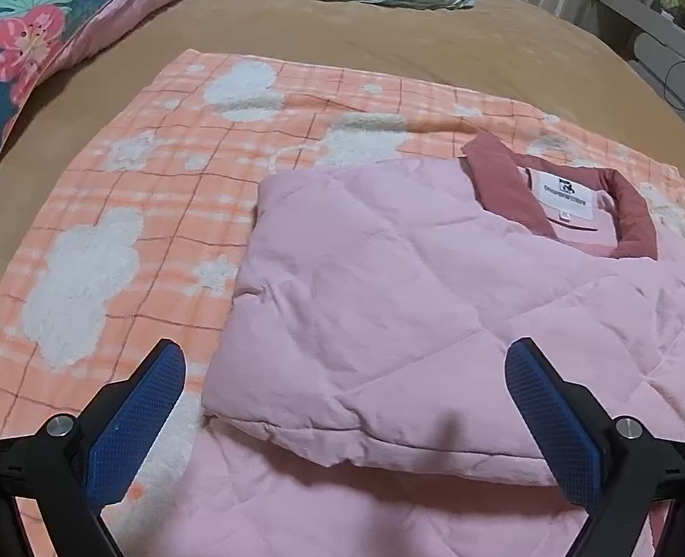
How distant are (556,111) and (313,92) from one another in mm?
403

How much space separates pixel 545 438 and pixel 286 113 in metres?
0.40

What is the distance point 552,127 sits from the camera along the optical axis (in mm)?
454

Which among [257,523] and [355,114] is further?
[355,114]

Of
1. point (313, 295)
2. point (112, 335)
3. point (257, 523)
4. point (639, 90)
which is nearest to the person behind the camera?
point (257, 523)

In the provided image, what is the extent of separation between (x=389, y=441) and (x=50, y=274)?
0.900 feet

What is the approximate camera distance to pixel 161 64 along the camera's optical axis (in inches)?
17.79

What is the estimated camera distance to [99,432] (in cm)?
6.8

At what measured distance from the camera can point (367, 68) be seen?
506mm

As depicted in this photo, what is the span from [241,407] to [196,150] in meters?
0.27

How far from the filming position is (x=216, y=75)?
0.43 meters

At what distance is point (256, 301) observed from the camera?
209 millimetres

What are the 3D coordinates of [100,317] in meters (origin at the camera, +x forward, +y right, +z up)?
(0.238, -0.168, -0.031)

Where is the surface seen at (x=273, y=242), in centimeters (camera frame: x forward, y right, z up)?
(22.9, -4.1, 2.1)

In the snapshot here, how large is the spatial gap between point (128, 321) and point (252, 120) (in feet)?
0.82

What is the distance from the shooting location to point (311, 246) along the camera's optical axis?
221 millimetres

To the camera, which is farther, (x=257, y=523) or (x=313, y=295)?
(x=313, y=295)

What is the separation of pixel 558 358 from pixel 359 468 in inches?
4.69

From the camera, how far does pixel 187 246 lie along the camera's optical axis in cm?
28.5

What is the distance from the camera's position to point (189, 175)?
0.33m

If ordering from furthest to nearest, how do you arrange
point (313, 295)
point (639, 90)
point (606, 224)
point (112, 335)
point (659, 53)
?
1. point (659, 53)
2. point (639, 90)
3. point (606, 224)
4. point (112, 335)
5. point (313, 295)

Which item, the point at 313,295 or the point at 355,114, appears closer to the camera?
the point at 313,295

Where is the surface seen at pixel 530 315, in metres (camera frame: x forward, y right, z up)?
(0.206, 0.106, -0.023)
